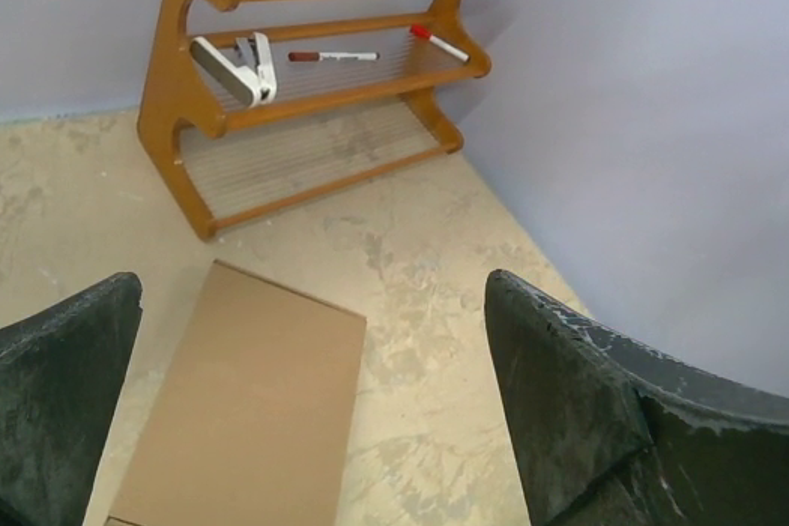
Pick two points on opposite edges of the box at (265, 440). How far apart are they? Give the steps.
Physical span ≈ 18.0 cm
Endpoints: (156, 398), (341, 470)
Span in the image = √((341 - 156)² + (470 - 398)²) = 199 px
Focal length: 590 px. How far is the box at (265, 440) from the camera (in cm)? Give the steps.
Depth = focal length × physical span / span in the image = 590 × 18.0 / 199 = 53.4 cm
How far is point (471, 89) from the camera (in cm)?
103.1
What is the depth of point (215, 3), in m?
0.548
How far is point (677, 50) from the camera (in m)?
0.761
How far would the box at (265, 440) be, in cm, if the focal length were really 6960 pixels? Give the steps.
Depth = focal length × physical span / span in the image = 6960 × 18.0 / 199 = 629.5 cm
